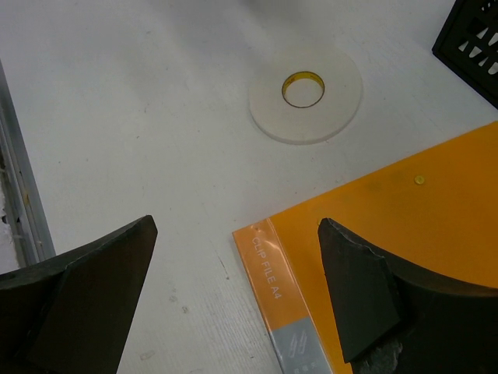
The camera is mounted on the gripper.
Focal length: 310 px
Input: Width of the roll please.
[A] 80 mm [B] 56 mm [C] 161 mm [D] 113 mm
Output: D
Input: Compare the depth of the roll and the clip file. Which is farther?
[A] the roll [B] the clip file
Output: A
